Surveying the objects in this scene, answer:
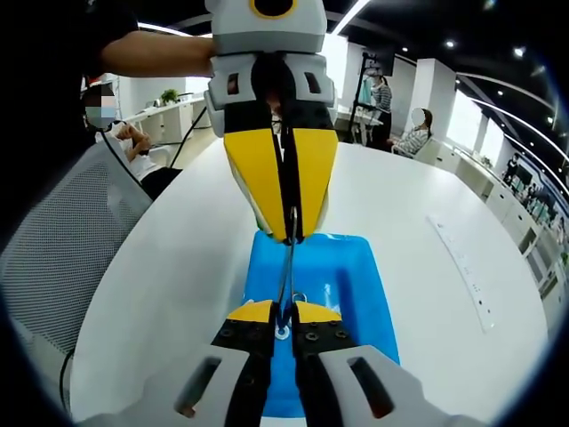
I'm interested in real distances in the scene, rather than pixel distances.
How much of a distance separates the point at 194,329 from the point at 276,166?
0.572 ft

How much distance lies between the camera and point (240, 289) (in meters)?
0.192

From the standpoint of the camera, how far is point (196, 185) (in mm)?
349

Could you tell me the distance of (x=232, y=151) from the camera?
0.071m

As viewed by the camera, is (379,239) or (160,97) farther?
(160,97)

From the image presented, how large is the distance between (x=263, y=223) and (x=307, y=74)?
98 millimetres

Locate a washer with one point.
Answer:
[299, 297]

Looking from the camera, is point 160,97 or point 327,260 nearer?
point 327,260

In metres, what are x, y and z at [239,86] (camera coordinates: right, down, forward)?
(-0.025, -0.072, 0.083)

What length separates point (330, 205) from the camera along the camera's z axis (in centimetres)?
33.4

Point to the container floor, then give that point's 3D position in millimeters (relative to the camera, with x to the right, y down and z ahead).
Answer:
(348,267), at (74, 59, 211)

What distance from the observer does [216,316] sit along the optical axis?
0.163m

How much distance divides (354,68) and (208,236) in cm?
445.9

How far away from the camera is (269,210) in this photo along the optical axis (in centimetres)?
6.9

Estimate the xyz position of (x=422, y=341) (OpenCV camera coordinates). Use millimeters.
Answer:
(162, 146, 141)

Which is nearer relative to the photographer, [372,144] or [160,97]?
[372,144]

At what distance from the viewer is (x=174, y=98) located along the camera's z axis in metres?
2.579

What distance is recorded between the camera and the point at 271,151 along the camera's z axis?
7.2 centimetres

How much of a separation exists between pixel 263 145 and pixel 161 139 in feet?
12.570
